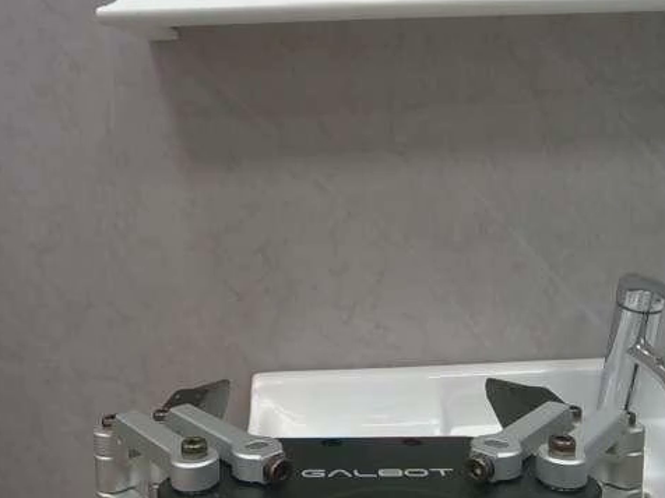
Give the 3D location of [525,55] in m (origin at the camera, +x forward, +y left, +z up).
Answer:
(0.554, -0.193, 0.194)

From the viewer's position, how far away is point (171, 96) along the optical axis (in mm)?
557

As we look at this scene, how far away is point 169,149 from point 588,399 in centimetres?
54.1

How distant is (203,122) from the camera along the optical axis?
0.564 metres

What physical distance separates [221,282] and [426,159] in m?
0.259

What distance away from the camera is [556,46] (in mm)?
553

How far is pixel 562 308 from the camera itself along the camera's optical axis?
24.68 inches

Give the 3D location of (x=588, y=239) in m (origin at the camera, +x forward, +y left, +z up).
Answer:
(0.606, -0.282, 0.011)

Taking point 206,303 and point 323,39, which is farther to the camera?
point 206,303

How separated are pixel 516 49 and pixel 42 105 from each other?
1.574ft

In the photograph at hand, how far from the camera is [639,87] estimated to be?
1.853 ft

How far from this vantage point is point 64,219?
0.589 m

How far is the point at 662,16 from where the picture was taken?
547 millimetres

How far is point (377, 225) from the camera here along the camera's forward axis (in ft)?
1.955

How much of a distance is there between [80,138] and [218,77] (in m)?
0.158

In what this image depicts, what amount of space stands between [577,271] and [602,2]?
29.1 centimetres

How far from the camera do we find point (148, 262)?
603 millimetres

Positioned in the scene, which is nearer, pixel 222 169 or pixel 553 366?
pixel 222 169

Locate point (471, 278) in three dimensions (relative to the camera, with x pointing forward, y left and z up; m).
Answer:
(0.614, -0.155, -0.033)

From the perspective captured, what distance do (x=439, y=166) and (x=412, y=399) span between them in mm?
259

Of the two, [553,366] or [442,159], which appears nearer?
[442,159]
